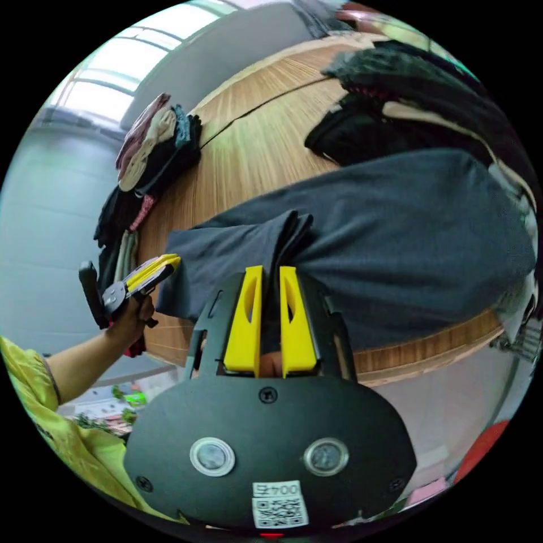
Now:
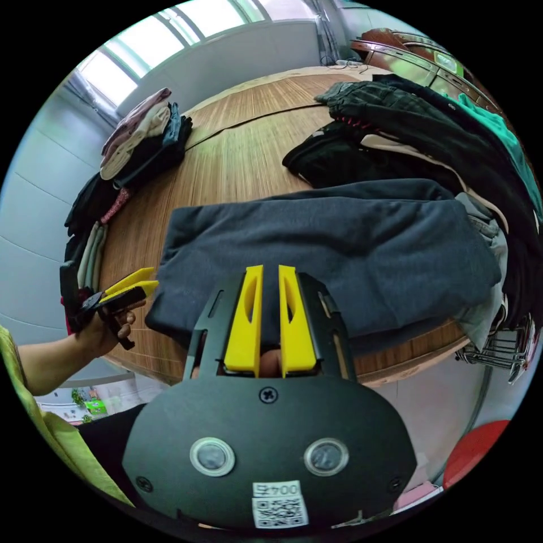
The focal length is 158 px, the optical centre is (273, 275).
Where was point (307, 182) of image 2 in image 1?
[334, 162]
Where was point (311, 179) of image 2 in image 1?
[338, 157]
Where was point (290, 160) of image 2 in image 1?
[312, 140]
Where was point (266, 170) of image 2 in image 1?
[288, 154]
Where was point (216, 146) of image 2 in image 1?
[231, 138]
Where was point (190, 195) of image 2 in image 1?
[215, 191]
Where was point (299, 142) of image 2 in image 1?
[318, 120]
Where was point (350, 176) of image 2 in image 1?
[379, 151]
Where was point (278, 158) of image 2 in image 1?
[298, 139]
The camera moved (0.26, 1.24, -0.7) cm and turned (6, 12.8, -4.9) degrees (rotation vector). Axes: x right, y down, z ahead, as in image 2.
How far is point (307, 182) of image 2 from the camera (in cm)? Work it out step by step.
Same point in image 1: (334, 162)
Lens distortion: too large to triangulate
Estimated depth: about 28.6 cm
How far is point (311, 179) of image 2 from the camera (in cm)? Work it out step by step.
Same point in image 1: (338, 157)
Lens distortion: too large to triangulate
Estimated depth: about 27.0 cm
